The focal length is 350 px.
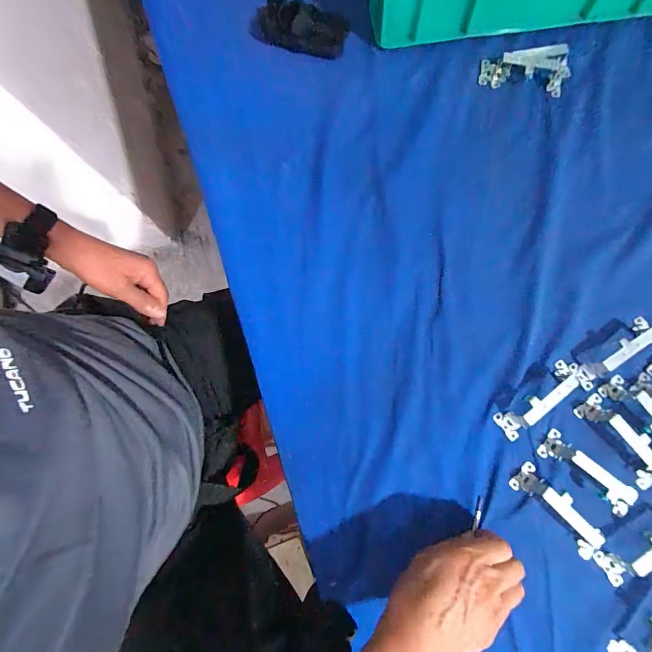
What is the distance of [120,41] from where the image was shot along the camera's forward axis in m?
1.19

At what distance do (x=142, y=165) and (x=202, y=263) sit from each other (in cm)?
38.8

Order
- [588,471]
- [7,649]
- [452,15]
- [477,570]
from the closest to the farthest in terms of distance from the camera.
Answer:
[7,649]
[477,570]
[588,471]
[452,15]

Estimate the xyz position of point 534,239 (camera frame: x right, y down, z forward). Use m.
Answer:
(0.258, -0.105, 0.425)

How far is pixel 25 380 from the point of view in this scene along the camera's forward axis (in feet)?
0.74

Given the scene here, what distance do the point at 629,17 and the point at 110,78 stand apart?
4.530ft

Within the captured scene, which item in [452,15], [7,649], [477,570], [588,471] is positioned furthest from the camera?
[452,15]

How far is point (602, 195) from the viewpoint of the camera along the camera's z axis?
0.44 meters

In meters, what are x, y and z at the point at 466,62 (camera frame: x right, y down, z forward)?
(0.189, -0.348, 0.470)

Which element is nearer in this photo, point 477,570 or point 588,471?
point 477,570

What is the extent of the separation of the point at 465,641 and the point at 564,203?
483 mm

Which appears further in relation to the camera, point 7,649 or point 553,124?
point 553,124

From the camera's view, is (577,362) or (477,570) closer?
(477,570)

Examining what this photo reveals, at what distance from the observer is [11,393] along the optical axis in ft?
0.70

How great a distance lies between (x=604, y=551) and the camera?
347 mm

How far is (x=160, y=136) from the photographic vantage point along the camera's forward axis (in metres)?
1.28

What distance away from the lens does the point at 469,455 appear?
37.6 cm

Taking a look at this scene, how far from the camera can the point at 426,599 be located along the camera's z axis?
11.13 inches

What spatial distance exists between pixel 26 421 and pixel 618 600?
1.781ft

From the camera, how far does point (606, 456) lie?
0.37 meters

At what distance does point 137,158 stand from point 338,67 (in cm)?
104.5

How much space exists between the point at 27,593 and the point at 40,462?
6.7 cm

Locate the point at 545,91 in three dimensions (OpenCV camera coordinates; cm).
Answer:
(29.3, -30.9, 46.3)
